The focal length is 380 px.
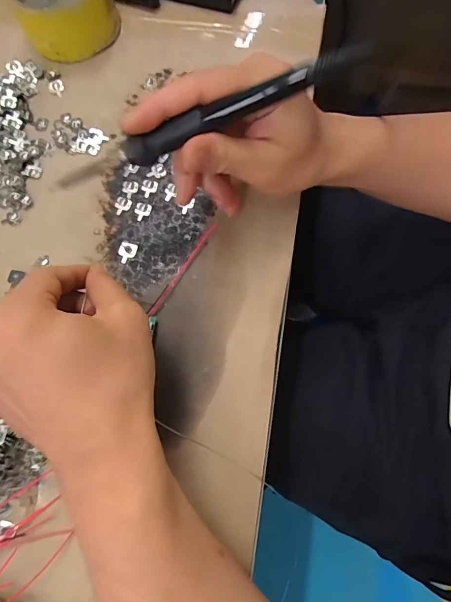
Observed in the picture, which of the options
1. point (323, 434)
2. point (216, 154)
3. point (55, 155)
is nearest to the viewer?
point (216, 154)

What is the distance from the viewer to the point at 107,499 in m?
0.181

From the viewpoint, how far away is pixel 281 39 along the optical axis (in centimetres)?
34.5

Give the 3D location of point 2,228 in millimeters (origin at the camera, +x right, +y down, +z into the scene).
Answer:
(-181, -58, 312)

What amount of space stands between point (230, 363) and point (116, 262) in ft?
0.392

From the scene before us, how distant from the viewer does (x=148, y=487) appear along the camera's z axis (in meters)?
0.183

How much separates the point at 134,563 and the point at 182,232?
8.55 inches

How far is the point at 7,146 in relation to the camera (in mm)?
327

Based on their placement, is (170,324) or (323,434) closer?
(170,324)

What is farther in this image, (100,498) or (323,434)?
(323,434)

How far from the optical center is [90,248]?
11.90 inches

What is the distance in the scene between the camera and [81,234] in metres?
0.308

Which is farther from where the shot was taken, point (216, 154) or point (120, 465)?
point (216, 154)

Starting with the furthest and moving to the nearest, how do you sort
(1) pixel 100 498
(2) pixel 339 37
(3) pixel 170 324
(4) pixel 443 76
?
(4) pixel 443 76
(2) pixel 339 37
(3) pixel 170 324
(1) pixel 100 498

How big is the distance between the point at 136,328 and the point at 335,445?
0.249 metres

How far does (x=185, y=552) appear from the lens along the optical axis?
0.600 ft

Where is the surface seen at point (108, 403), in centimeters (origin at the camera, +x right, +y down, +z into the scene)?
(-5.6, 5.0, 18.5)

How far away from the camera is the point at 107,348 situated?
19.0cm

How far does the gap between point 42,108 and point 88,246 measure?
0.476ft

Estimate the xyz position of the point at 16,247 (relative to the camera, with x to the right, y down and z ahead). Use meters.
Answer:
(-0.167, -0.043, 0.307)

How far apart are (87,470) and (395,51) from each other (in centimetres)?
123.9

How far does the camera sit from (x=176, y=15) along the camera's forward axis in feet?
1.185

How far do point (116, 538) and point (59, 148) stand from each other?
0.299 meters
